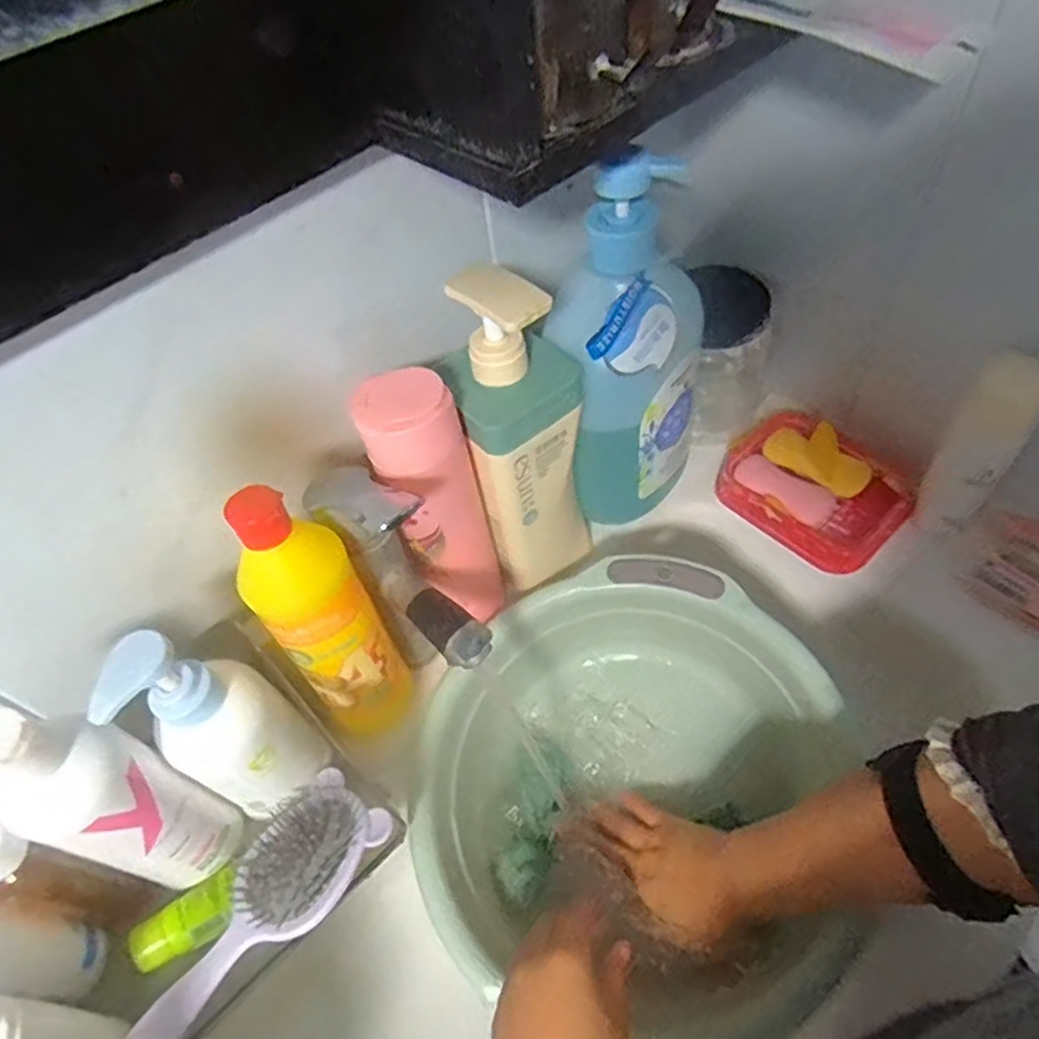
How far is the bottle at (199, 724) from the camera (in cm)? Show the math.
Edges: (113, 646), (344, 783)
Actual span ≈ 15.5 cm
Span in pixels = √((344 − 113)² + (783 − 646)²) = 269 px
Focal length ≈ 700 px
Depth = focal length × actual span ÷ span in pixels = 700 × 15.5 ÷ 269 = 40.3 cm
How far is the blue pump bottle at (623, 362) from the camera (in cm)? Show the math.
Edges: (621, 157), (621, 526)
Actual span ≈ 26.2 cm
Span in pixels = 526 − 157 = 369 px
Depth = focal length × actual span ÷ span in pixels = 700 × 26.2 ÷ 369 = 49.7 cm
